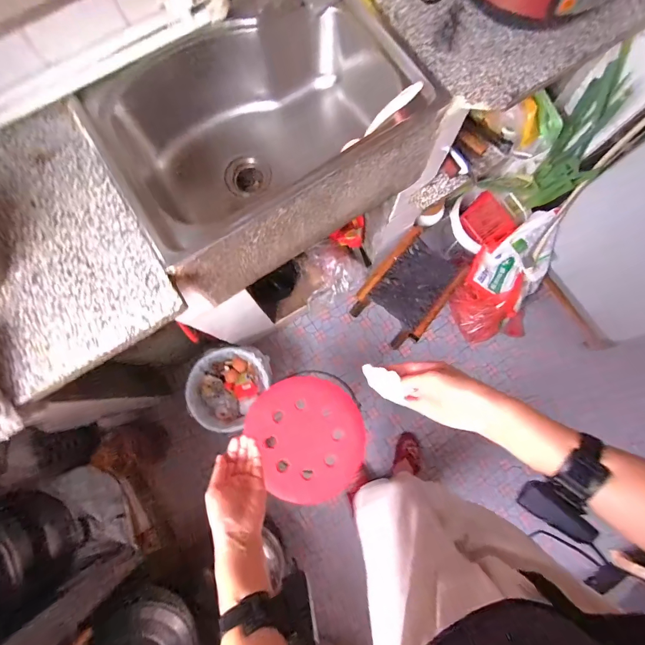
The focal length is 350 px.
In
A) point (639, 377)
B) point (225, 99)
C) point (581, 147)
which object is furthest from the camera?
point (639, 377)

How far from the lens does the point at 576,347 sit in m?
1.337

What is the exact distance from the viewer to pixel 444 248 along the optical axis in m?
1.304

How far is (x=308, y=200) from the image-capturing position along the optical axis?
0.627 meters

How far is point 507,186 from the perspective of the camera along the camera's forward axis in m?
1.131

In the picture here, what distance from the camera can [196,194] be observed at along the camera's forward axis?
2.452 ft

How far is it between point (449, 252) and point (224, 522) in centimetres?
114.6

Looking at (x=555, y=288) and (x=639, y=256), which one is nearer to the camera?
(x=639, y=256)

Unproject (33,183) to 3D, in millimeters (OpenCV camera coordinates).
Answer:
(-486, -234, 582)

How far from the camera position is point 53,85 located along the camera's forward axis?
2.014 feet

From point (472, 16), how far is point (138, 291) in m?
0.778

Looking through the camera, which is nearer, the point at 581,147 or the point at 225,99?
the point at 225,99

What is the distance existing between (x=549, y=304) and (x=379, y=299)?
27.55 inches

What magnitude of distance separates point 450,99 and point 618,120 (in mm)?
542

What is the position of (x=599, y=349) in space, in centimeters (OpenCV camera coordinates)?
(101.0, 10.0, 125.6)

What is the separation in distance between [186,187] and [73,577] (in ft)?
3.284

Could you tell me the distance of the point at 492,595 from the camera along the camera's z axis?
469mm

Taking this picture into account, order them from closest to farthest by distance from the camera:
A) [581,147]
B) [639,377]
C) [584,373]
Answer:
[581,147] < [639,377] < [584,373]

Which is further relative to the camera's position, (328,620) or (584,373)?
(584,373)

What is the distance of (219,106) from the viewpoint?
2.583 ft

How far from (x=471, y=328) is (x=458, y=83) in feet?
2.714

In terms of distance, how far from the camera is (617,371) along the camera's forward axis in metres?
1.262

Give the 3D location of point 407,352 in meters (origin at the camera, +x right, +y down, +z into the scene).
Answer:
(0.332, 0.118, 1.346)
